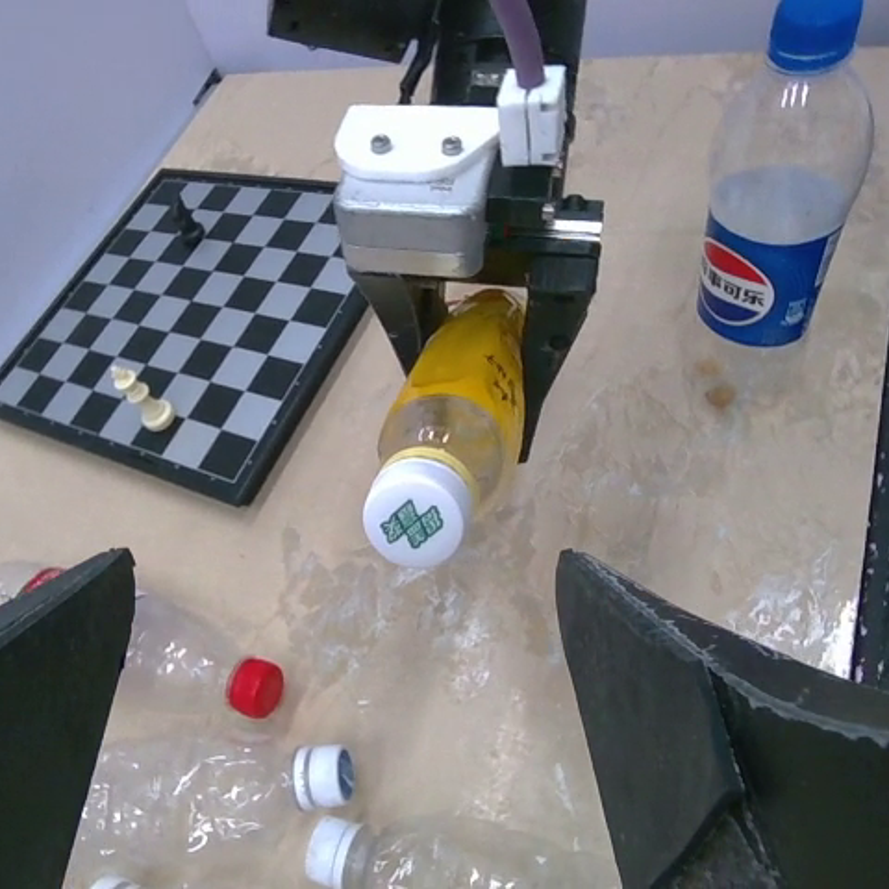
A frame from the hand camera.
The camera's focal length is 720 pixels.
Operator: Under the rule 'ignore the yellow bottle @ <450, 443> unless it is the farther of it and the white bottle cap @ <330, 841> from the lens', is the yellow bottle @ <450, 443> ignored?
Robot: yes
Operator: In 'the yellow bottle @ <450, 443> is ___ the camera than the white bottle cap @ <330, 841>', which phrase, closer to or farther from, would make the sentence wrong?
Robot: farther from
